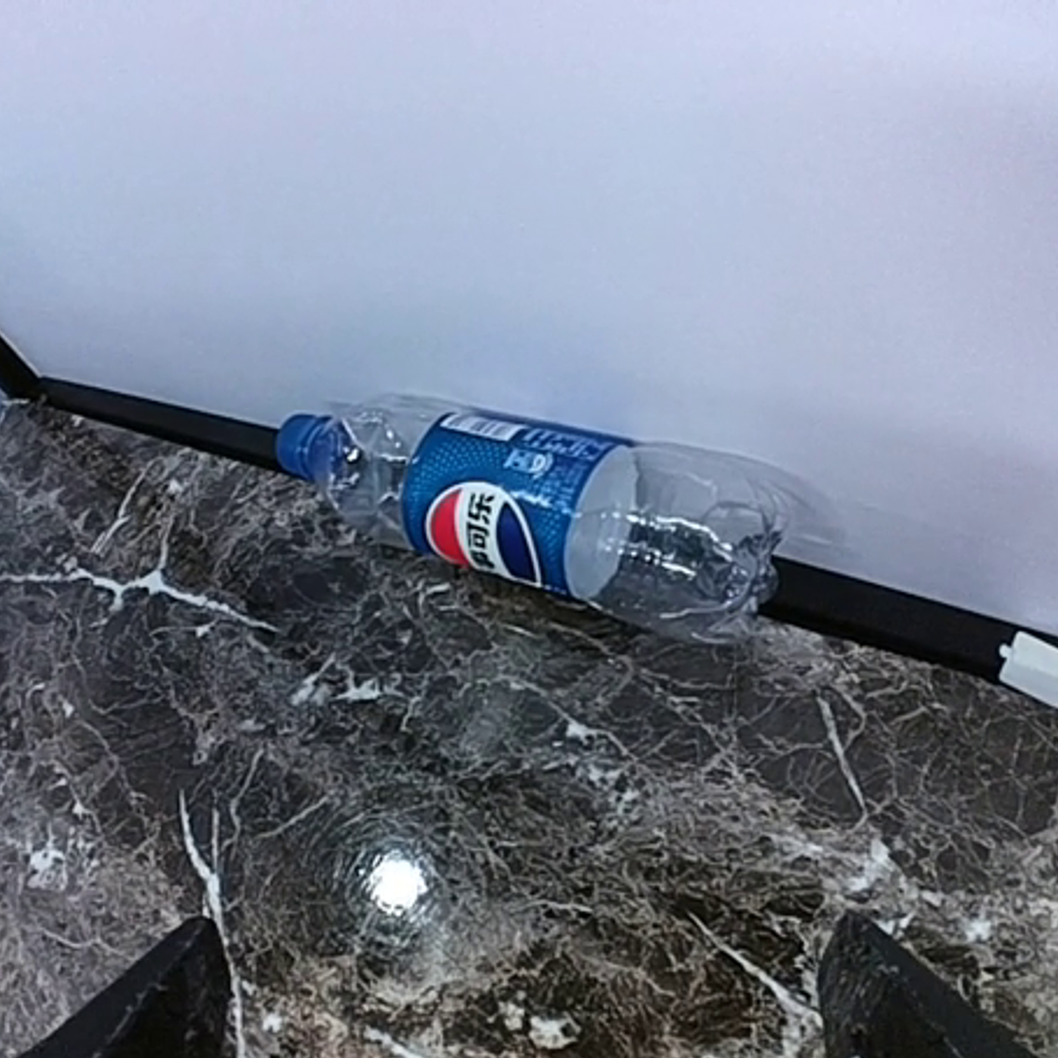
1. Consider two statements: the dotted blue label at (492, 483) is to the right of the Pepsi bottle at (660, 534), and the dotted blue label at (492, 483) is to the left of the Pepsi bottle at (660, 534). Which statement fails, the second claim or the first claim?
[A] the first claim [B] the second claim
A
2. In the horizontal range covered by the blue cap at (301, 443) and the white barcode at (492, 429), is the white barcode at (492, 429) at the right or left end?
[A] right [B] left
A
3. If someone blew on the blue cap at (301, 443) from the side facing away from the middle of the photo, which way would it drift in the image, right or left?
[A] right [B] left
A
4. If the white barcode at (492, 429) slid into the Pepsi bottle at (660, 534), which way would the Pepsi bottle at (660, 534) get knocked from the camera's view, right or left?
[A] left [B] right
B
